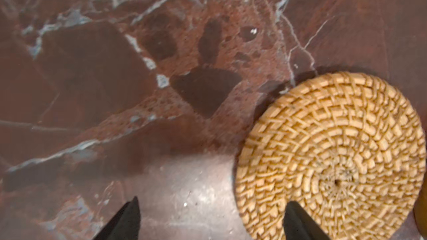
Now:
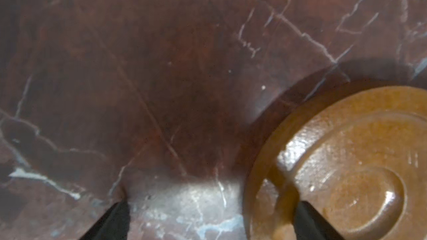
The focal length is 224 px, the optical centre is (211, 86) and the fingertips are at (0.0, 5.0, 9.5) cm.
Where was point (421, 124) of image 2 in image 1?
out of view
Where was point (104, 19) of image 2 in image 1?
out of view
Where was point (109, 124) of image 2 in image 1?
[360, 69]
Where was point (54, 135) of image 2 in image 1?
[321, 69]
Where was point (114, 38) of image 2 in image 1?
[387, 9]
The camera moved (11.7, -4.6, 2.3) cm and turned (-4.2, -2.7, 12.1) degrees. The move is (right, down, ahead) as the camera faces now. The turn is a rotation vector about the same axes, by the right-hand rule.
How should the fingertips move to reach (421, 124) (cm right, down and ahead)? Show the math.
Same point in image 1: out of view, so can't triangulate
Depth by eye ≈ 9.4 cm
Right of the camera = (x - centre x) × depth / focal length = (421 - 211) × 9.4 / 224 = 8.8 cm
Down from the camera = (y - centre y) × depth / focal length = (124 - 86) × 9.4 / 224 = 1.6 cm
From the fingertips = (right, down, depth) - fingertips = (8.8, 1.6, 9.4) - (0.0, 5.0, 9.5) = (8.8, -3.4, -0.1) cm
Between the fingers? no
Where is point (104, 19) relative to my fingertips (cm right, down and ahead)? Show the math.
Same point in image 1: out of view, so can't triangulate
Depth by eye ≈ 7.9 cm
Right of the camera ≈ -3.8 cm
Down from the camera ≈ -2.2 cm
From the fingertips = (right, down, depth) - fingertips = (-3.8, -2.2, 7.9) - (0.0, 5.0, 9.5) = (-3.8, -7.2, -1.6) cm
Between the fingers? no
